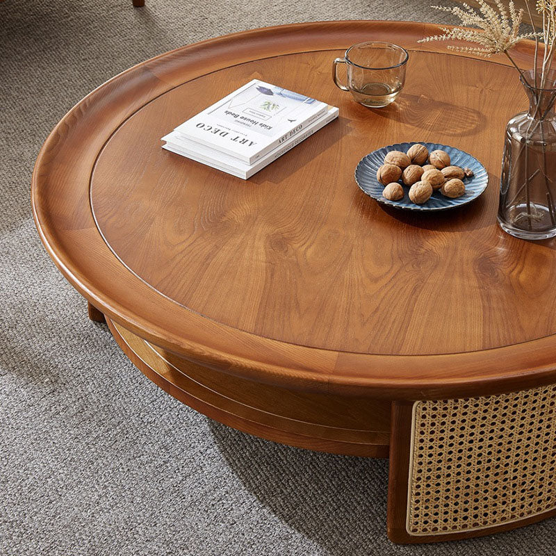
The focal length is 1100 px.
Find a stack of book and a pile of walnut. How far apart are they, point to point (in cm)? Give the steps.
Stack of book: at (249, 128), depth ≈ 173.7 cm
Pile of walnut: at (421, 174), depth ≈ 160.7 cm
Offset across the image ≈ 26.8 cm
Depth offset = 173.7 − 160.7 = 13.0 cm
Straight-line distance = √(offset across the image² + depth offset²) = √(26.8² + 13.0²) = 29.8 cm
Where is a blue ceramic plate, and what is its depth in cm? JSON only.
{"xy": [437, 197], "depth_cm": 159.6}
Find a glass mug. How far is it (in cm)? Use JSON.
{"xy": [373, 72], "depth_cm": 179.4}
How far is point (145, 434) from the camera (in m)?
1.77
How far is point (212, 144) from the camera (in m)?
1.70
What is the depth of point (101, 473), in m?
1.71
